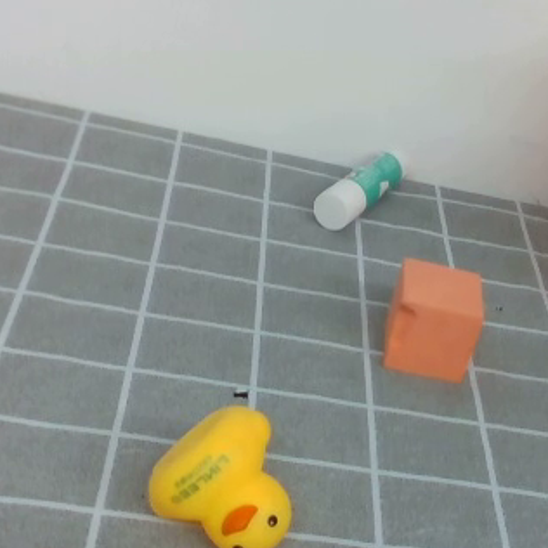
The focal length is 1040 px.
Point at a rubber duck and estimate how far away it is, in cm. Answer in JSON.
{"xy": [208, 481], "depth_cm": 33.6}
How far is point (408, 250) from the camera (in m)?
0.551
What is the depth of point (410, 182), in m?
0.613
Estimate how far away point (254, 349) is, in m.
0.451
